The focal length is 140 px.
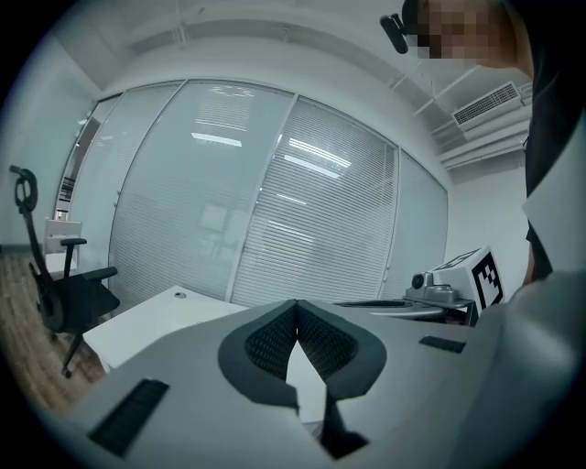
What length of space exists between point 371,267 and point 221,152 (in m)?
1.311

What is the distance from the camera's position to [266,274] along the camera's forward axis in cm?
80.0

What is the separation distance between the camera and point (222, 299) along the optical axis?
0.739m

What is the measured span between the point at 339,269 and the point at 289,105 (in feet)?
4.216

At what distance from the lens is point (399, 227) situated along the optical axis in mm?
1000

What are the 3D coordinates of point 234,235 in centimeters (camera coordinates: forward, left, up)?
(76.7, 34.4, -1.5)

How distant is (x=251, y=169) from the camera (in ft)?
2.595

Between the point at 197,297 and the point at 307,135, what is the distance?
126.3cm

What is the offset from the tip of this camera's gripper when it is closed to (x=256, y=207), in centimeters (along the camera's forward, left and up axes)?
(68.9, 22.9, 20.8)

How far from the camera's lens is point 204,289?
723mm

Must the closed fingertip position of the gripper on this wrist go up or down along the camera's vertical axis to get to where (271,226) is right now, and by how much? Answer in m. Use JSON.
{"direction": "up", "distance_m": 0.093}

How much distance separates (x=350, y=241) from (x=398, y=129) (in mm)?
1403

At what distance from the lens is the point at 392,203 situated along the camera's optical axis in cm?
100.3

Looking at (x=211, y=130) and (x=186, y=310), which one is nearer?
(x=186, y=310)

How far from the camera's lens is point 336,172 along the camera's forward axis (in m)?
0.908

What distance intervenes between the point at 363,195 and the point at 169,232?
1333 millimetres

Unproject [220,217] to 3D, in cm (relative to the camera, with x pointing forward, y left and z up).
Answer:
(75.2, 43.2, 9.3)

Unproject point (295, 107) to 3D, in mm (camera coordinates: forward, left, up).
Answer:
(866, -11, 993)

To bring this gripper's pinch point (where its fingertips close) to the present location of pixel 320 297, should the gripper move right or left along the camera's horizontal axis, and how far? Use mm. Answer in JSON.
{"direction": "right", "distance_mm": 170}

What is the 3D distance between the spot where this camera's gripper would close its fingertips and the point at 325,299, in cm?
86.9

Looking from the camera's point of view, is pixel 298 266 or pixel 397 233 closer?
pixel 298 266

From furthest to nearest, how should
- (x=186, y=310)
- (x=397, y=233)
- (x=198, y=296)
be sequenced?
(x=397, y=233) > (x=198, y=296) > (x=186, y=310)

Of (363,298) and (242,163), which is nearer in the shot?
(242,163)

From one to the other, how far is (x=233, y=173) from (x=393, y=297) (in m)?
1.541

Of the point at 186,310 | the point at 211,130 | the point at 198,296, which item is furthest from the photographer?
the point at 211,130

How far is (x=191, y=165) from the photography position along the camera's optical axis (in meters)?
0.714

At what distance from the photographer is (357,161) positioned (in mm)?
950
